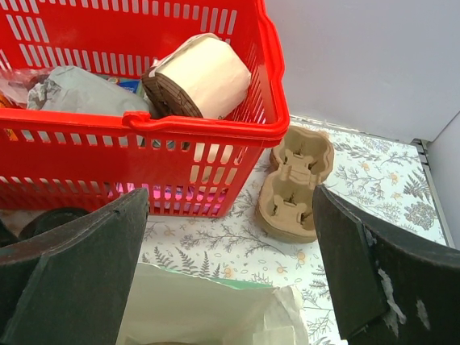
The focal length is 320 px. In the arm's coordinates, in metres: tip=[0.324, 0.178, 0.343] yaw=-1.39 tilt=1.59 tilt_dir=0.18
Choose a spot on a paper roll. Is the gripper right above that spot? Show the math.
Paper roll: pixel (201, 81)
Going straight down, the gripper lands at: (198, 339)
Error right in the picture ≈ -0.023 m
Error up in the picture ≈ 0.256 m
Picture right, in the arm's axes = (cos(yaw), sin(yaw)) = (cos(-1.39), sin(-1.39)) = (0.180, -0.984)
Picture up, in the arm's axes = (-sin(yaw), cos(yaw)) = (0.984, 0.180)
Move = error right × picture right + error up × picture up = -0.023 × (0.180, -0.984) + 0.256 × (0.984, 0.180) = (0.248, 0.069) m
Goal = tip + move = (0.324, 0.178) + (0.248, 0.069) = (0.572, 0.247) m
Distance to move = √(0.248² + 0.069²) = 0.257 m
Lined up (within 0.02 m)? 0.257 ≥ 0.02, so no
